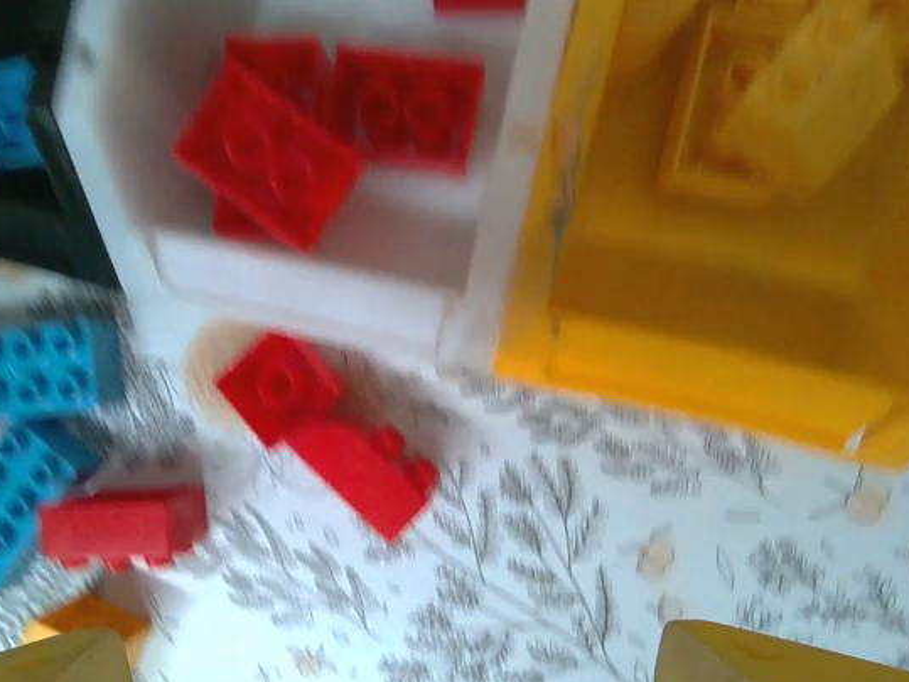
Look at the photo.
Query: how far is the red lego at (407,108) from the yellow brick at (808,110) in real life
[A] 0.056 metres
[B] 0.215 metres
[C] 0.420 metres
[D] 0.110 metres
Result: [D] 0.110 metres
Query: How far away from the viewer does the blue brick at (59,367) sit?
[A] 0.234 metres
[B] 0.486 metres
Result: [A] 0.234 metres
Query: the red lego at (407,108) how wide
[A] 0.033 metres
[B] 0.243 metres
[C] 0.125 metres
[D] 0.064 metres
Result: [A] 0.033 metres
Query: how long is the red lego at (407,108) actually, not in the image
[A] 0.026 metres
[B] 0.048 metres
[C] 0.088 metres
Result: [B] 0.048 metres
Query: Which sits closer to the camera, the yellow brick at (808,110) or the red lego at (407,108), in this frame?
[A] the red lego
[B] the yellow brick
Result: [B] the yellow brick
